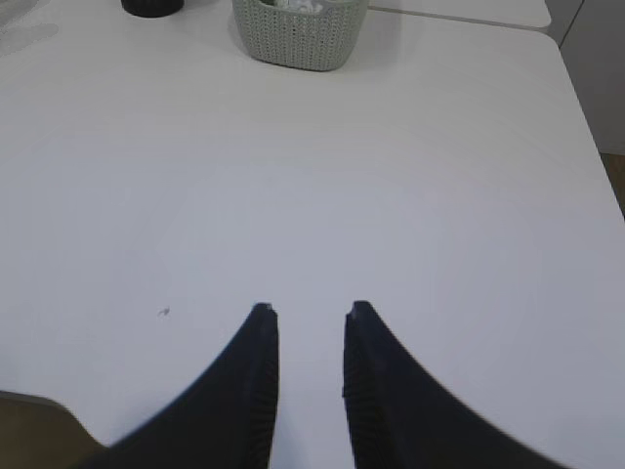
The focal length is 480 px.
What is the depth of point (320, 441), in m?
0.31
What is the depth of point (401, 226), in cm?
42.7
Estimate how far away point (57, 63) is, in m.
0.54
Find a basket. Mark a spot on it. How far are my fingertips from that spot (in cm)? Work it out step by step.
Where the fingertips would meet: at (310, 316), depth ≈ 12.1 cm
Basket: at (309, 41), depth ≈ 53.3 cm
Forward = object depth − fingertip depth = 53.3 − 12.1 = 41.2 cm
Right of the fingertips ≈ -0.5 cm
Down from the fingertips ≈ -21.8 cm
Distance = √(forward² + right² + down²) = √(41.2² + (-0.5)² + (-21.8)²) = 46.6 cm
